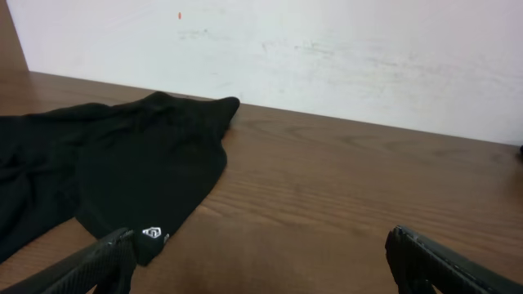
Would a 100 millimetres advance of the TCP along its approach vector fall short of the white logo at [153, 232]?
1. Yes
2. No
1
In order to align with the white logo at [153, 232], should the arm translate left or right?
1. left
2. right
1
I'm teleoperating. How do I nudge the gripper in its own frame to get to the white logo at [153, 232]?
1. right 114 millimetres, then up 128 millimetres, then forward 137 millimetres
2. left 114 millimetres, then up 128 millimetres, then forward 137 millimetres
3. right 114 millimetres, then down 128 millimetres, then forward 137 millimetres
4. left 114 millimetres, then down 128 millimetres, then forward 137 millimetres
4
